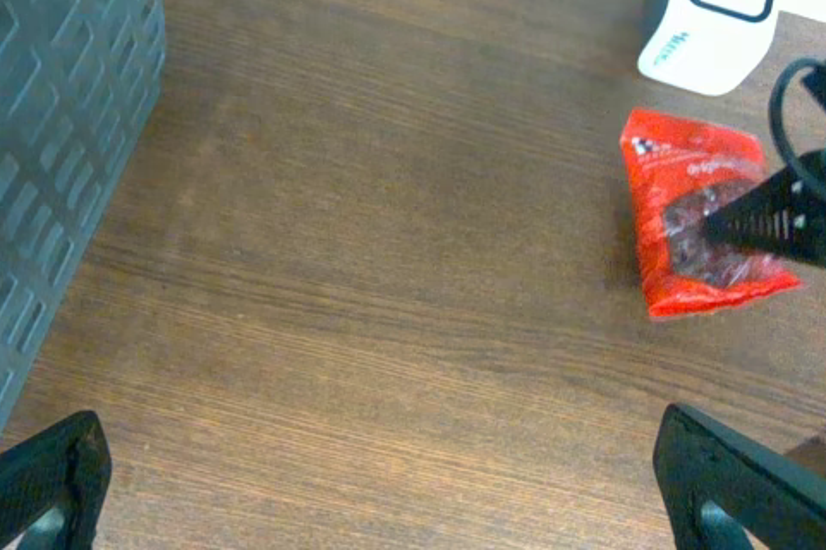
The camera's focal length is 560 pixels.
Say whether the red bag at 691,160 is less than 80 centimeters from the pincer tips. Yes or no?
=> yes
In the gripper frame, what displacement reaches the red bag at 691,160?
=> right by 22.3 centimeters, down by 5.3 centimeters and forward by 32.1 centimeters
